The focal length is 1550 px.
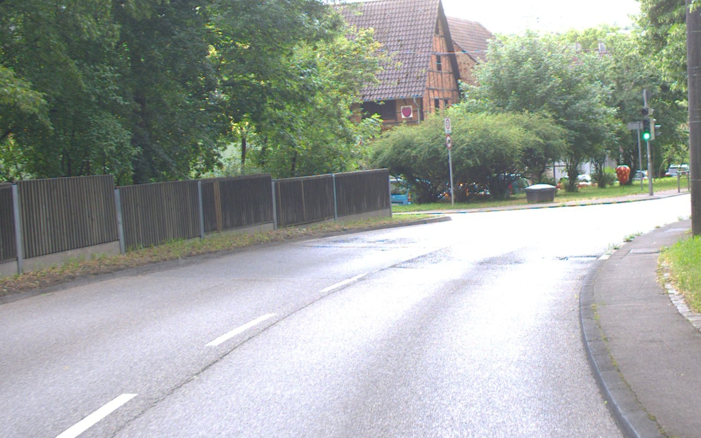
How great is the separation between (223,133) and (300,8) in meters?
5.12

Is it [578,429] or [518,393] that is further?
[518,393]

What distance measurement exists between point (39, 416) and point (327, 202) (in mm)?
24030

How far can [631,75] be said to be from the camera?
7732cm

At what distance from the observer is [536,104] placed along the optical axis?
68.8 m

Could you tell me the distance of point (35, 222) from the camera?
65.6 ft

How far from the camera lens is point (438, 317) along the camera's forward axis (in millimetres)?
16307

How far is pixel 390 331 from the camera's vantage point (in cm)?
1513

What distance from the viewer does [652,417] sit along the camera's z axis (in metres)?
9.39

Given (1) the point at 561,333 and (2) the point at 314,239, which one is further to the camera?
(2) the point at 314,239

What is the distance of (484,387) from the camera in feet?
36.8

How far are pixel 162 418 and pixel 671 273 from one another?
1207 centimetres

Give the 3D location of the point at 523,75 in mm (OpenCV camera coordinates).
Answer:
(7673, -6316, 68583)

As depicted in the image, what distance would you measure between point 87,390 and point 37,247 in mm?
9482

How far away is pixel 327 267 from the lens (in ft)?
78.5

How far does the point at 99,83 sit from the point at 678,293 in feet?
34.9

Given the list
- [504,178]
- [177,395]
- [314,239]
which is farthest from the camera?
[504,178]

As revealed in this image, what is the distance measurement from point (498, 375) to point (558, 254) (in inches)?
597

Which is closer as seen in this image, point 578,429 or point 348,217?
point 578,429

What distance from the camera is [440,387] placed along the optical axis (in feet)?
36.7

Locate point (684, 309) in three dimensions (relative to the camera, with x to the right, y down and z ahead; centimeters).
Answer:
(343, 93, 1589)

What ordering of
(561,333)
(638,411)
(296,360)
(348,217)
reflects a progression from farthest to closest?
1. (348,217)
2. (561,333)
3. (296,360)
4. (638,411)

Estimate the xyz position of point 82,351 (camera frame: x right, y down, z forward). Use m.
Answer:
(-2.32, 1.15, 13.44)
